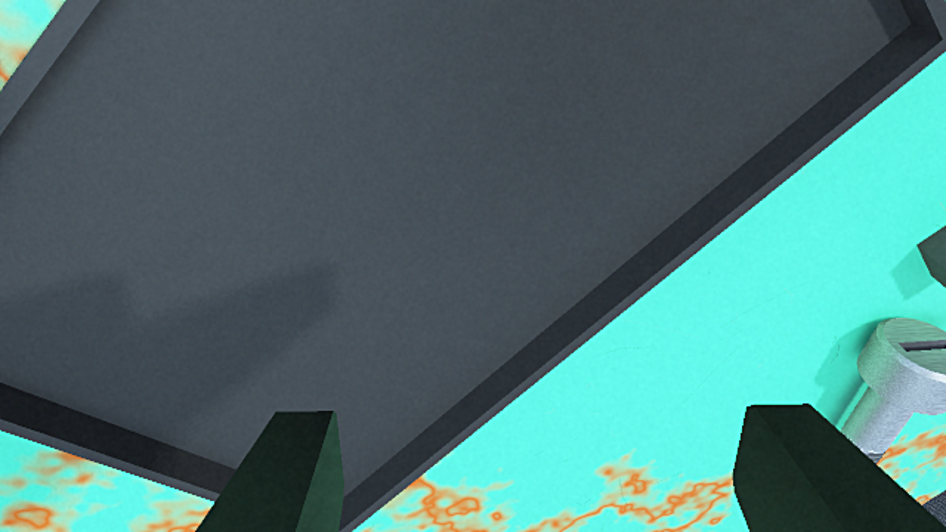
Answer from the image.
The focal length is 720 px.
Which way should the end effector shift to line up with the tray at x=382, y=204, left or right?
left
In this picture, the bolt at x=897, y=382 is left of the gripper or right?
right
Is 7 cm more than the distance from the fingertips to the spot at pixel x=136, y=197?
no
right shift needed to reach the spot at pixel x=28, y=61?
no
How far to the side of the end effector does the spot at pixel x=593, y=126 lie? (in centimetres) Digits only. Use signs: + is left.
-2.8
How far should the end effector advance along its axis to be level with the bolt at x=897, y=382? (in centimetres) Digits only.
15.4
